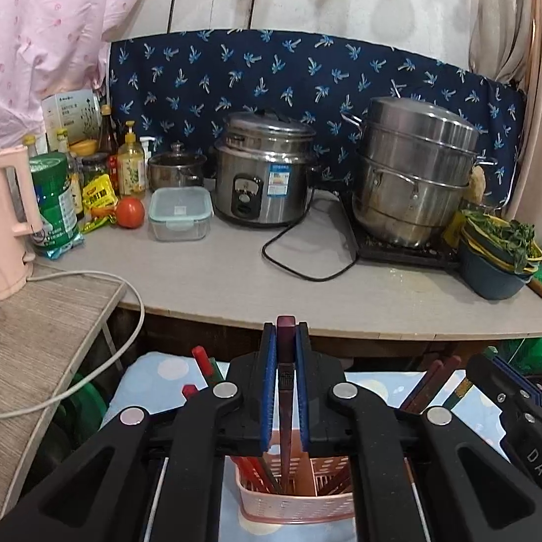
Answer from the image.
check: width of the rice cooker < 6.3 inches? Nope
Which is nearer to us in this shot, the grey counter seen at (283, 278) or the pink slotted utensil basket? The pink slotted utensil basket
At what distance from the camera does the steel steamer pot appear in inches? 22.4 inches
